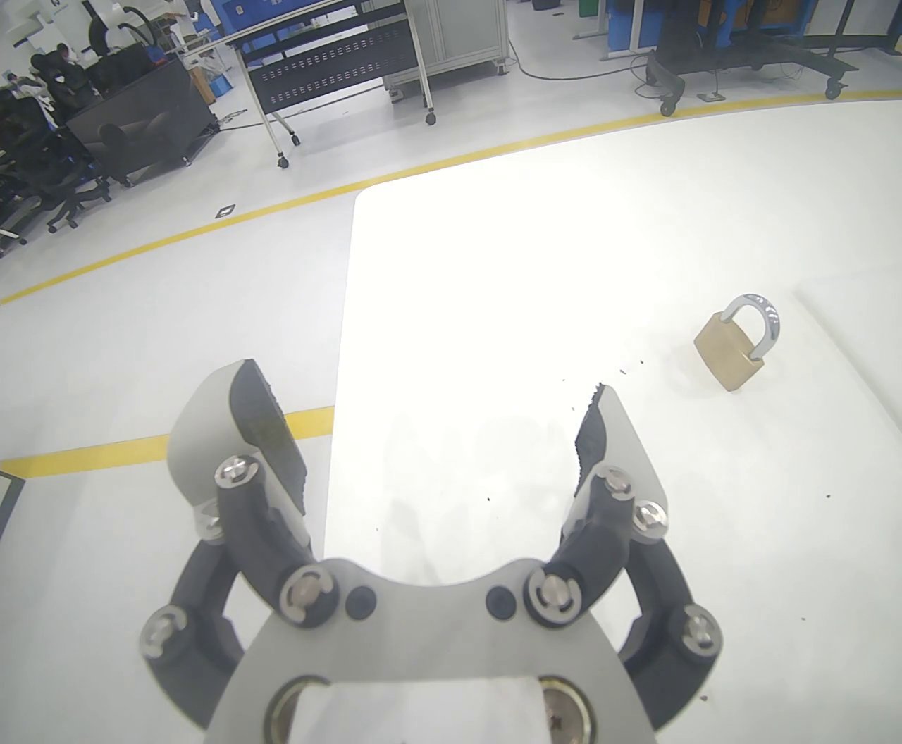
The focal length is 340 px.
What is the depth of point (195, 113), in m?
2.888
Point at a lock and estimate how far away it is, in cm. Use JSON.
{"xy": [732, 347], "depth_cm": 21.4}
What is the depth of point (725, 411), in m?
0.218
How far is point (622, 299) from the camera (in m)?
0.283
